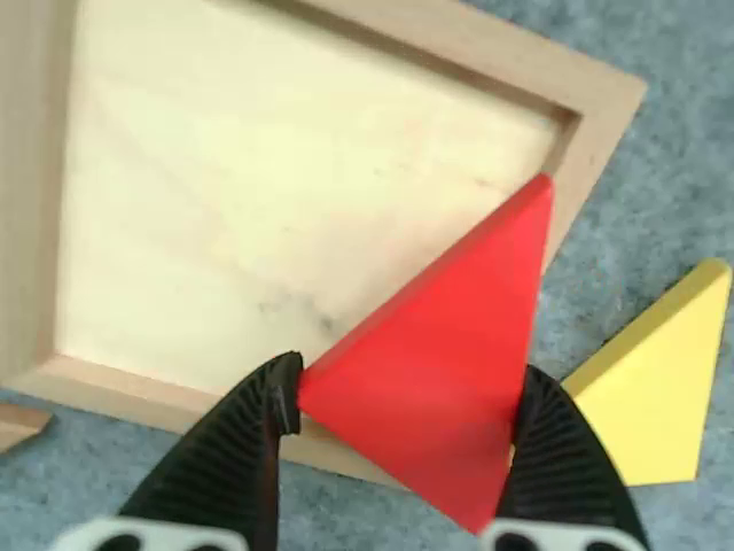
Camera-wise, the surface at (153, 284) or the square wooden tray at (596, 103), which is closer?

square wooden tray at (596, 103)

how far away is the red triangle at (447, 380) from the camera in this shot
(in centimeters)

10.9

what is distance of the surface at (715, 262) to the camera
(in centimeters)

12.5

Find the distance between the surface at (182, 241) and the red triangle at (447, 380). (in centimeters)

7.1

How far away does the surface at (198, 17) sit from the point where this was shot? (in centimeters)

10.4

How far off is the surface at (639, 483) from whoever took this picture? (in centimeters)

15.1

